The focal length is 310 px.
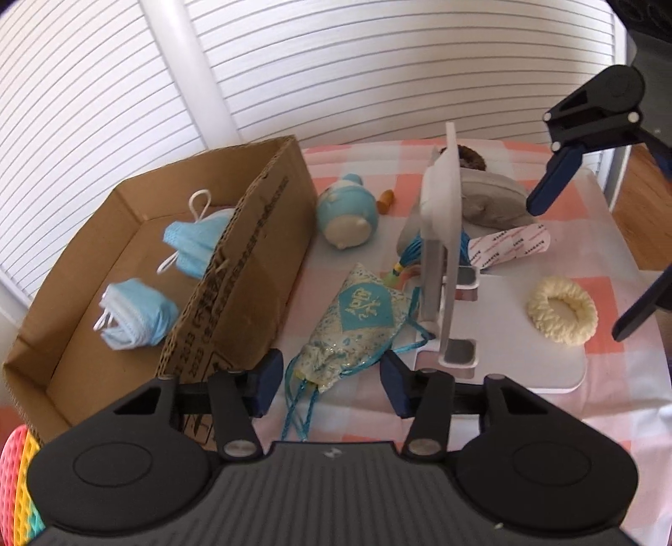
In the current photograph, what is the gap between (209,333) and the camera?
0.133 metres

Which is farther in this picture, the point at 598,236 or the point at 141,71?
the point at 141,71

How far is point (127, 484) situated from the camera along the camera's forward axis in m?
0.038

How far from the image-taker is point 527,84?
363 mm

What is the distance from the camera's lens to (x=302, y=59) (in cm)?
32.6

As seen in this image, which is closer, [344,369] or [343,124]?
[344,369]

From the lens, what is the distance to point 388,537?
0.034 meters

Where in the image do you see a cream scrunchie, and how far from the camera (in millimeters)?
(563, 313), 144 millimeters

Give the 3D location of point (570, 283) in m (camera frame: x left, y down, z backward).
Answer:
(-0.142, 0.001, -0.147)

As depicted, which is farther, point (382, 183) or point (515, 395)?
point (382, 183)

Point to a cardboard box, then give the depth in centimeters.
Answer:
(248, 269), 16.1 centimeters

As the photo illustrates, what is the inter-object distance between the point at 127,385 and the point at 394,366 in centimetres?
19.2

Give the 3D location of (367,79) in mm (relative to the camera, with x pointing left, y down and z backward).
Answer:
(-48, -274, -357)

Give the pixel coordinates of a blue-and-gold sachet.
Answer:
[357, 324]

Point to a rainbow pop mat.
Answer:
(19, 487)

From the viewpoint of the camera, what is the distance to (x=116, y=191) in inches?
11.50

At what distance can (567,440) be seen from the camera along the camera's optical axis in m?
0.048

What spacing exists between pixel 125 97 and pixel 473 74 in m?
0.518

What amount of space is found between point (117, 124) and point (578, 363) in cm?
59.5

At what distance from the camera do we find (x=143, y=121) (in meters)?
0.365

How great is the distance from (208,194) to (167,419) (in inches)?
9.50
